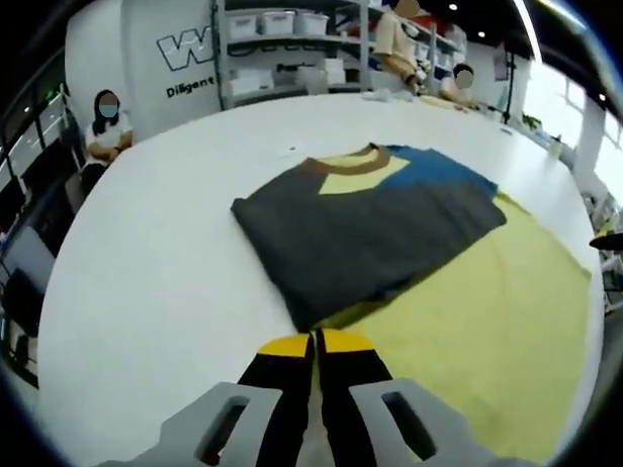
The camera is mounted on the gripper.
Query: how far is it the surface at (x=314, y=315) to the folded shirt at (x=368, y=229)
Use mm. Format: JSON
Result: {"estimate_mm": 89}
Query: In this picture, how far from the camera is the folded shirt at (x=368, y=229) (mm)? Format: JSON
Result: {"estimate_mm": 179}
Query: If you measured from the camera, how much farther would the surface at (x=363, y=195) be than the surface at (x=381, y=267) (mm)? Format: JSON
Result: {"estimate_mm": 71}
Query: Work out how far the surface at (x=314, y=315) is from the camera's viewpoint. Use mm. Format: JSON
Result: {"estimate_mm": 127}
Query: The surface at (x=343, y=151) and the surface at (x=384, y=344): which of them is farther from the lens? Format: JSON
Result: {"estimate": "surface at (x=343, y=151)"}
Query: What's the camera depth reading for the surface at (x=470, y=112) (mm)? Format: JSON
Result: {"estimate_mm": 995}
Query: Find the distance between the surface at (x=242, y=229) and the camera. Use mm. Format: JSON
Result: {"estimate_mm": 194}
